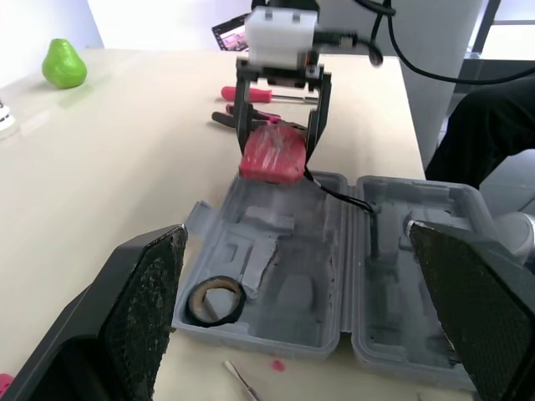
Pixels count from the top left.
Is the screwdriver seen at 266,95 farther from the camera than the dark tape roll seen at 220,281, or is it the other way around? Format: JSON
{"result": "screwdriver"}
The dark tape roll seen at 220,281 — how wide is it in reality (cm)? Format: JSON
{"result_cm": 4.5}
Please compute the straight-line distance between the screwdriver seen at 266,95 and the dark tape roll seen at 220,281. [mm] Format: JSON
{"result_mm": 370}
